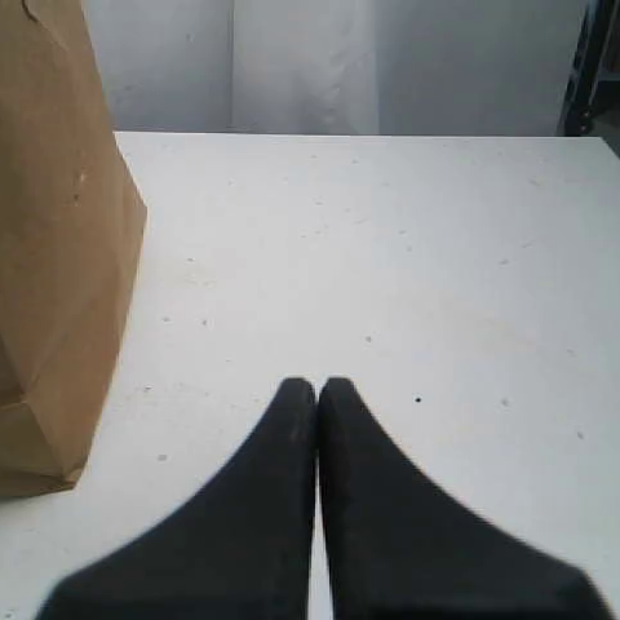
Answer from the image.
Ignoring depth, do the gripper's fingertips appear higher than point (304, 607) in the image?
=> yes
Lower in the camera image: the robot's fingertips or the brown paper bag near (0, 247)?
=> the robot's fingertips
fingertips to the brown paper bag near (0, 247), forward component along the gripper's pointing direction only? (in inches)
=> 5.6 inches
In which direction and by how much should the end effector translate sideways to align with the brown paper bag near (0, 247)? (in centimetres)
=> left: 12.1 centimetres
